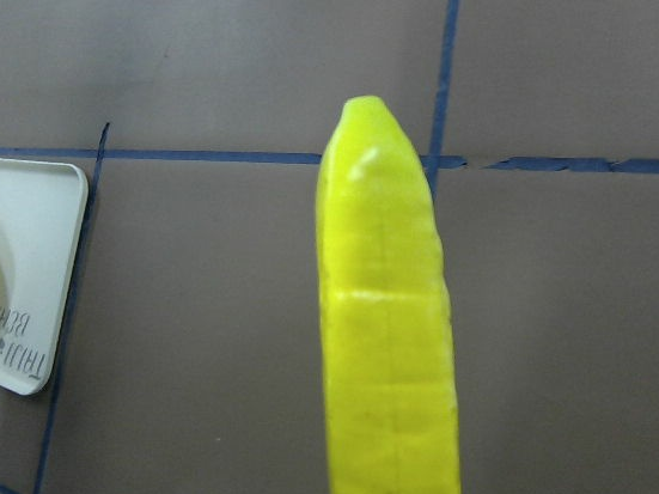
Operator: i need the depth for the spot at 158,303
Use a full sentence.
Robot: From the viewpoint of this photo, the spot at 158,303 is 563 mm away.
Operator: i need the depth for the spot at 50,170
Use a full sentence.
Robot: From the viewpoint of this photo, the spot at 50,170 is 677 mm away.
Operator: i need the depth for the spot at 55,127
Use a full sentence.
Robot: From the viewpoint of this photo, the spot at 55,127 is 691 mm away.
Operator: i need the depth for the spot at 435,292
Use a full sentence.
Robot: From the viewpoint of this photo, the spot at 435,292 is 122 mm away.
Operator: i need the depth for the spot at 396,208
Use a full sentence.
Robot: From the viewpoint of this photo, the spot at 396,208 is 123 mm away.
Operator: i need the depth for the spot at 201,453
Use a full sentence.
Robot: From the viewpoint of this photo, the spot at 201,453 is 508 mm away.
